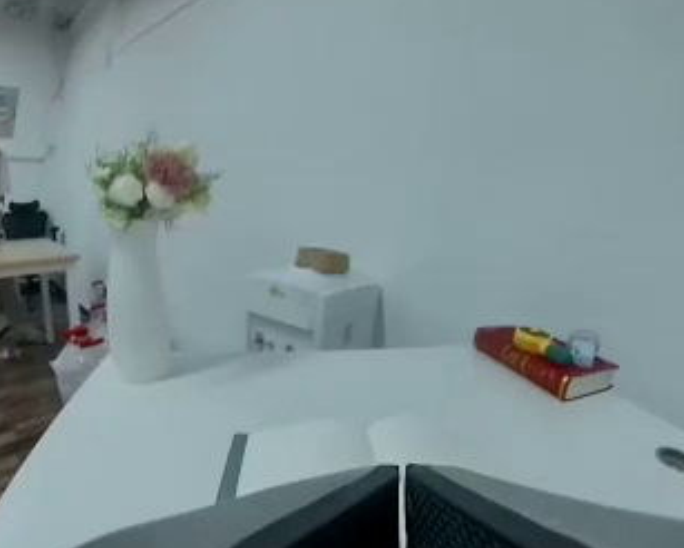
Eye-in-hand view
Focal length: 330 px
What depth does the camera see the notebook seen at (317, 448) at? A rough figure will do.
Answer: 15in
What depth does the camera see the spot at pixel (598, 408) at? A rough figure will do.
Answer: 18in
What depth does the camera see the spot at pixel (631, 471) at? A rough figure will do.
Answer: 12in
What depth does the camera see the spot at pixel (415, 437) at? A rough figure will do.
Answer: 15in
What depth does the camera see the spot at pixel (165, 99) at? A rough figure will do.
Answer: 71in
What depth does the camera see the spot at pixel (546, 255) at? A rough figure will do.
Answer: 30in
